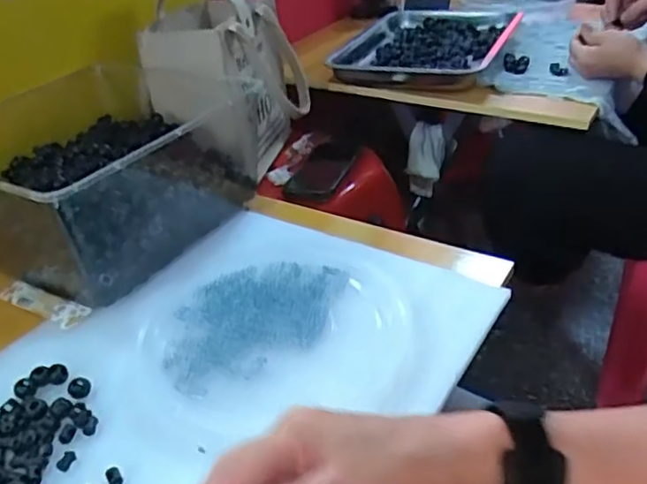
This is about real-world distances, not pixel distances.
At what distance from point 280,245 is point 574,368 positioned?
31.33 inches

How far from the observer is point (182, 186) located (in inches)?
27.63

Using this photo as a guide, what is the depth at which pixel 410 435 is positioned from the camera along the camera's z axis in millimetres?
326

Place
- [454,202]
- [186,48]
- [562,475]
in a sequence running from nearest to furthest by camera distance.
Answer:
[562,475], [186,48], [454,202]

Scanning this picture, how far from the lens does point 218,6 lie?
37.06 inches

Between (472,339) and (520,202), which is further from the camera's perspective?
(520,202)

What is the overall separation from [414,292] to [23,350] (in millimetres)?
383

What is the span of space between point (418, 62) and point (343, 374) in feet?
2.058

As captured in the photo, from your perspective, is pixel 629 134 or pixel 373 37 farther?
pixel 373 37

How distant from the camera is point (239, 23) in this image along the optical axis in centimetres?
84.0

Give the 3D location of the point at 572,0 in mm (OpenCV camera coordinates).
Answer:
(468, -454, 1140)

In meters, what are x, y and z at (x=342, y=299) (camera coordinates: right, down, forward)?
(0.019, 0.058, 0.606)

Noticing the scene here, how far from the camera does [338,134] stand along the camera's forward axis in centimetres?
109.1

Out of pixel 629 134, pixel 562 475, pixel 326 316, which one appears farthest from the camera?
pixel 629 134

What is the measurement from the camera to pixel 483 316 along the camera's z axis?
58.5 centimetres

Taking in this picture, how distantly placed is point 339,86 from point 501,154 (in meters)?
0.281

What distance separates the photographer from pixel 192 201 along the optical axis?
2.285 ft

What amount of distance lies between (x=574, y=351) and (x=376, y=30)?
751 millimetres

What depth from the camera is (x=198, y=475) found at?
460mm

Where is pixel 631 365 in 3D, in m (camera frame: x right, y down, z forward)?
(0.513, 0.205, 1.011)

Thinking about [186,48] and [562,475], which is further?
[186,48]

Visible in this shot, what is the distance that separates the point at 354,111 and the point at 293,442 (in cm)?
80.3

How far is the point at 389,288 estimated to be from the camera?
0.622 metres
